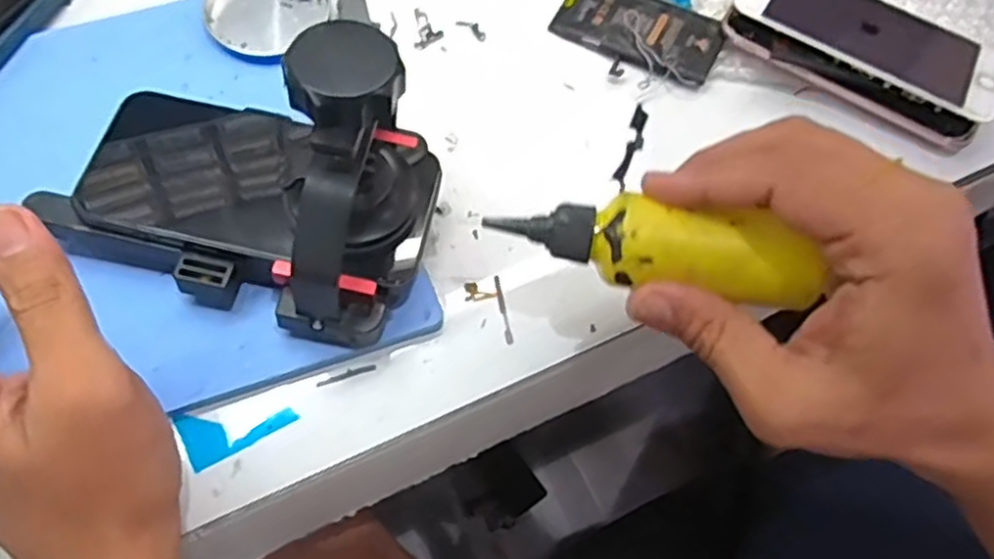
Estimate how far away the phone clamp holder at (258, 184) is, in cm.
28.7
